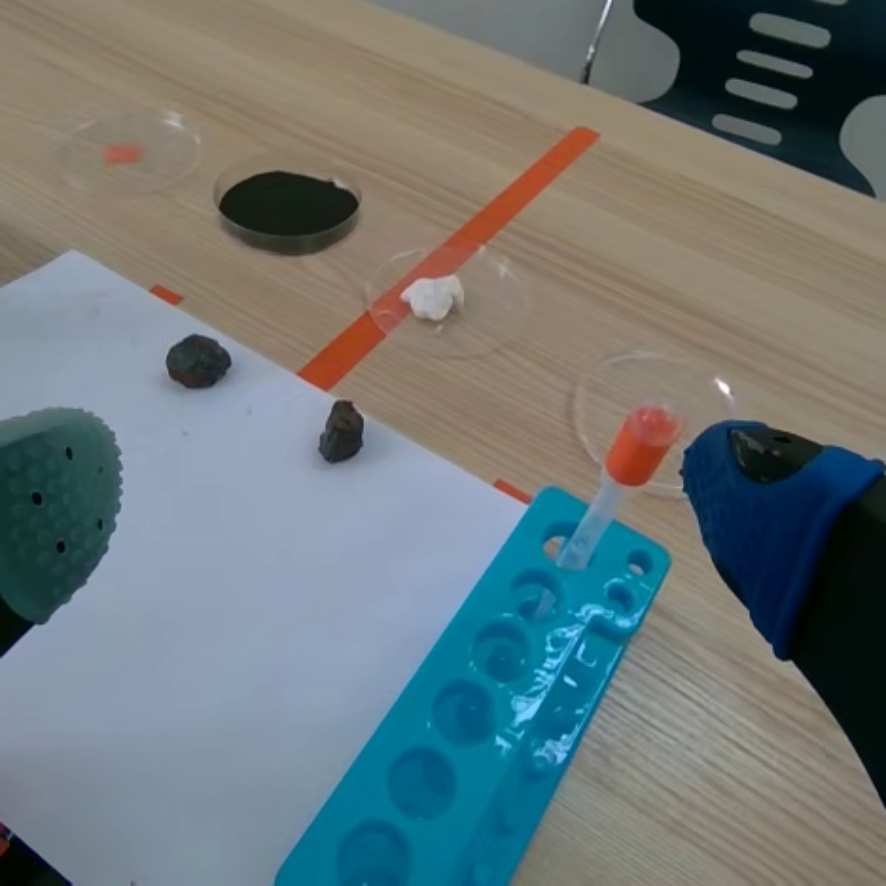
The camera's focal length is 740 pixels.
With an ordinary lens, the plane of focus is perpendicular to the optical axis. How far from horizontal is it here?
around 37 deg
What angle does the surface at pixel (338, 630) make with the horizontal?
around 0 deg
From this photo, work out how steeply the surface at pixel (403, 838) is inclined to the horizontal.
around 6 deg
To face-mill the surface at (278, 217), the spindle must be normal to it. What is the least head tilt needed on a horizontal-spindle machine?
around 89 deg
